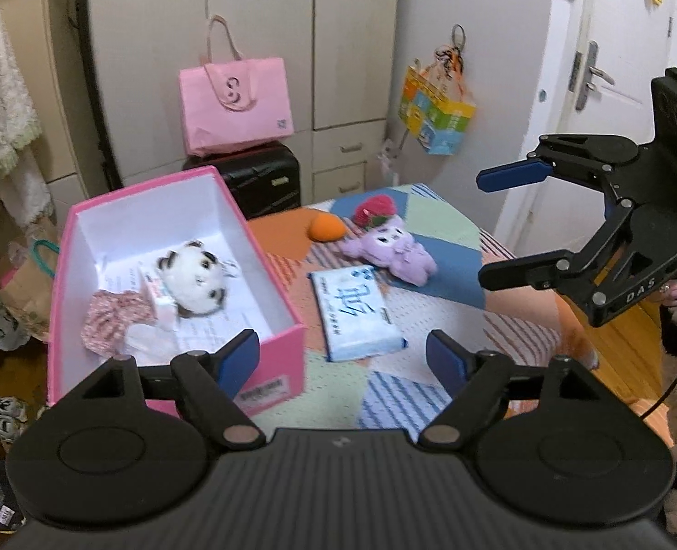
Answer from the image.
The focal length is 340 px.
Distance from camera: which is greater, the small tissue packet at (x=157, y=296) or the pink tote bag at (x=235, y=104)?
pink tote bag

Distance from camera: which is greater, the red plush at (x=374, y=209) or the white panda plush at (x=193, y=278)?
red plush

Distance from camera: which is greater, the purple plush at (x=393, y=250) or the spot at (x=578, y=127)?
spot at (x=578, y=127)

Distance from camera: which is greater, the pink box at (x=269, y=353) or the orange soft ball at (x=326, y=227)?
orange soft ball

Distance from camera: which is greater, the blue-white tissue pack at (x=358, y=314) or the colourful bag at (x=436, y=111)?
colourful bag

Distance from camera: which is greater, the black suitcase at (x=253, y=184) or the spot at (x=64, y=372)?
black suitcase at (x=253, y=184)

